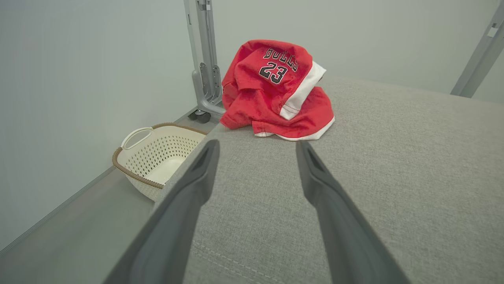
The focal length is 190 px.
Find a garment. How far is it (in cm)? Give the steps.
Pixel: (273, 99)
Endpoints: (222, 83), (326, 95)
Size in pixels = √((326 − 222)² + (95 − 83)²) = 105 px
Actual size ≈ 16.9 cm
Depth = focal length × actual size / size in pixels = 190 × 16.9 / 105 = 30.6 cm
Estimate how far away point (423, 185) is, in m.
0.206
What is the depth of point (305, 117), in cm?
26.7
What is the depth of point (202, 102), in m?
0.912
